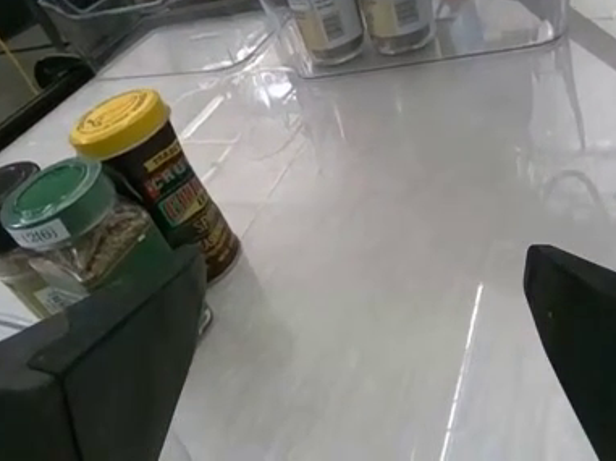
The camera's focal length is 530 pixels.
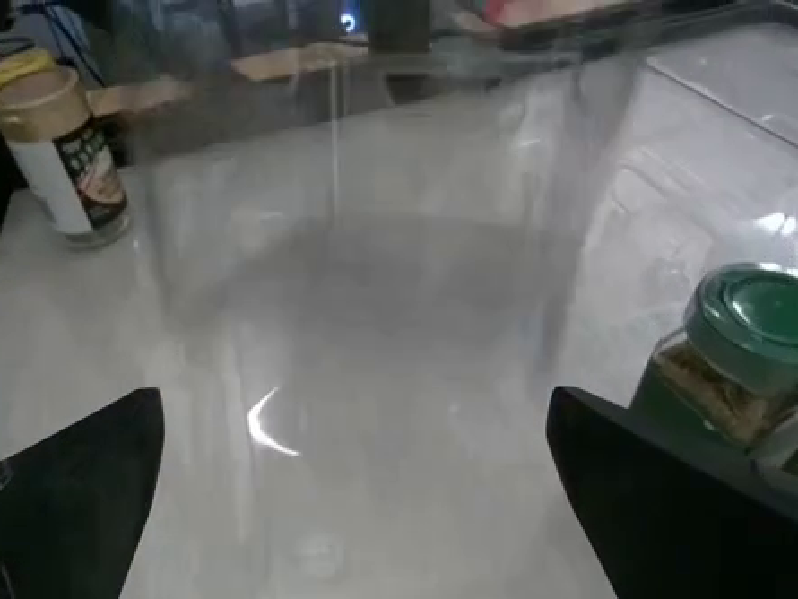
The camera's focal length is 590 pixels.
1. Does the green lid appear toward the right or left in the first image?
Left
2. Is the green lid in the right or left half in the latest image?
Right
